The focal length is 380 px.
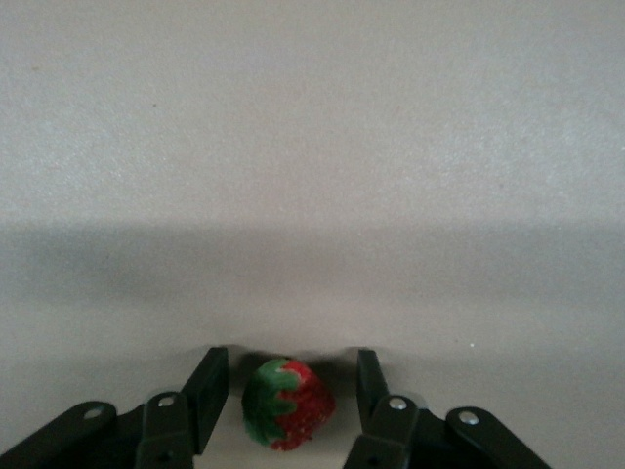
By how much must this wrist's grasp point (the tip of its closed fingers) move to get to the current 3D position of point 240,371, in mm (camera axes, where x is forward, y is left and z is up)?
(-10, 20, 8)

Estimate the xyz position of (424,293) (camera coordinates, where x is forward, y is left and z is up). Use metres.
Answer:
(0.151, -0.043, -0.022)

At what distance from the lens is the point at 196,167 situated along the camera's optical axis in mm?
147

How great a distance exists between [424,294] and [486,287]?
0.03 metres

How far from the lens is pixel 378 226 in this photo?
0.489 feet

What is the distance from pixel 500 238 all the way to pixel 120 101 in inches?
6.22

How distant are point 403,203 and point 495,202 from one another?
36 millimetres

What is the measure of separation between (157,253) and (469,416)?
12.3 centimetres

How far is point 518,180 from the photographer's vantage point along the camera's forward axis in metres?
0.15

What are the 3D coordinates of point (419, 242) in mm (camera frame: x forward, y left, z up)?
(149, -41, -2)

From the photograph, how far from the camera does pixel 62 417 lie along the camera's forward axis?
105 mm

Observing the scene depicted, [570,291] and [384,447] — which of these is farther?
[570,291]

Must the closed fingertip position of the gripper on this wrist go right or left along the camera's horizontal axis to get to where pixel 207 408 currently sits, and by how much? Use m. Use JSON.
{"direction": "left", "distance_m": 0.027}

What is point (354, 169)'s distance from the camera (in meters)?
0.15

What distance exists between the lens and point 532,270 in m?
0.15

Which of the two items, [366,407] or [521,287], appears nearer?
[366,407]

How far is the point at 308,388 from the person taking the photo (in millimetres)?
132

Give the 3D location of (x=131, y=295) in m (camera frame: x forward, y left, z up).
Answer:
(0.151, 0.074, -0.023)

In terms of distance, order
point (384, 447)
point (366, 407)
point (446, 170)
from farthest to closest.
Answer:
point (446, 170) → point (366, 407) → point (384, 447)

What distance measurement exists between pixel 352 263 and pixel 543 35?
0.11m

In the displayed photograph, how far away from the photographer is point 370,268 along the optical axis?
15.0cm

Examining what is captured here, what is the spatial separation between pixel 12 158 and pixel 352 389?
6.42 inches

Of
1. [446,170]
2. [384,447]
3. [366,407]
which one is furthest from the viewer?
[446,170]

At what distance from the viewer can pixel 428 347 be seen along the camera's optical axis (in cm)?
15.3

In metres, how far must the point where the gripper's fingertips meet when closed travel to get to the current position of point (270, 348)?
0.02
